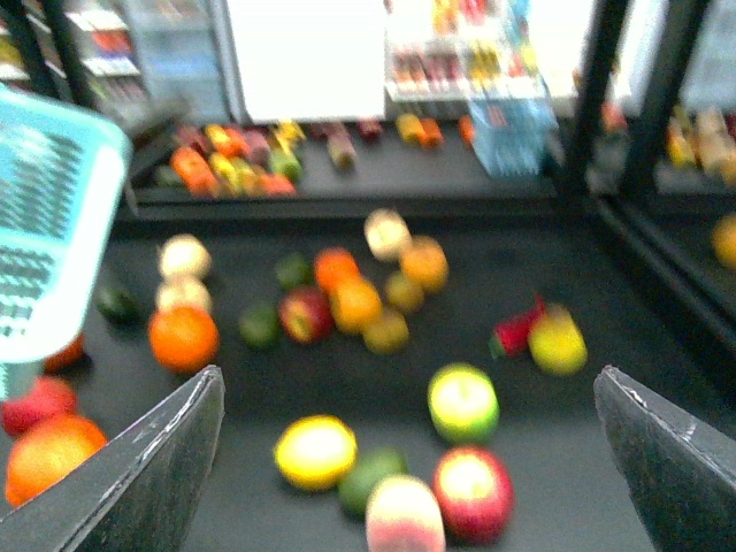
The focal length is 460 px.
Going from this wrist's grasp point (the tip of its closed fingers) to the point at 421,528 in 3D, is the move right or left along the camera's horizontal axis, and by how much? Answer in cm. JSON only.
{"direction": "right", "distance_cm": 4.1}

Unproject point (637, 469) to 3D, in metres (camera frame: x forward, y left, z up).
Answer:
(0.086, -0.051, -0.036)

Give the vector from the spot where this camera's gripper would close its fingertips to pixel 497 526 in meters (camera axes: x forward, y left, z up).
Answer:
(0.334, -0.116, -0.211)

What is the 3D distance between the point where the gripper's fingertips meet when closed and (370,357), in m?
0.607

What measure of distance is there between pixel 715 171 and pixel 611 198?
533mm

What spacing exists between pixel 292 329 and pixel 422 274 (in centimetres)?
25.7

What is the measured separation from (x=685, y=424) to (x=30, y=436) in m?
0.605

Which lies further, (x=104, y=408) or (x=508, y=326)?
(x=508, y=326)

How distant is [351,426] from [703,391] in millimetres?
489

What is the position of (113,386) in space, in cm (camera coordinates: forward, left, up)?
(66.1, 36.9, -15.3)

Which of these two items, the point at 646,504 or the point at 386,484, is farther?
the point at 386,484

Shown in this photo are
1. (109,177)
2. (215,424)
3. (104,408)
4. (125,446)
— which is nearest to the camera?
(125,446)

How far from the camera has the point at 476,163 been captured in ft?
4.778

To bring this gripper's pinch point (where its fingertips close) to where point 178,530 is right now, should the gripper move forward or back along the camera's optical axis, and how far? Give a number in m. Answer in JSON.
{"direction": "back", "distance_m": 0.020}

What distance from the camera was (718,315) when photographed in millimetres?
677

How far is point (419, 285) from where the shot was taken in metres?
0.810

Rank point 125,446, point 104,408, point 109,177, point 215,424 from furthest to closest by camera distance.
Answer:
point 104,408 > point 109,177 > point 215,424 > point 125,446

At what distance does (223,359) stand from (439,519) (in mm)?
412

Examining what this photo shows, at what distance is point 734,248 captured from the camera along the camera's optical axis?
2.931 ft

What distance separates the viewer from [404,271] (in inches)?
33.40

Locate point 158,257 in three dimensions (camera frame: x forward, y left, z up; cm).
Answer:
(96.2, 44.1, 5.3)

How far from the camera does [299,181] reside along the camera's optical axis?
135.4 cm

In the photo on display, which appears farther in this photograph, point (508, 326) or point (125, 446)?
point (508, 326)

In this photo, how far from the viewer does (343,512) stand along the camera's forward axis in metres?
0.499

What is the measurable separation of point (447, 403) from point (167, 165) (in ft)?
4.070

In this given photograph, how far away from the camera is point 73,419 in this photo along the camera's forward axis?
1.701 ft

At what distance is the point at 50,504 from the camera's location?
2.45 inches
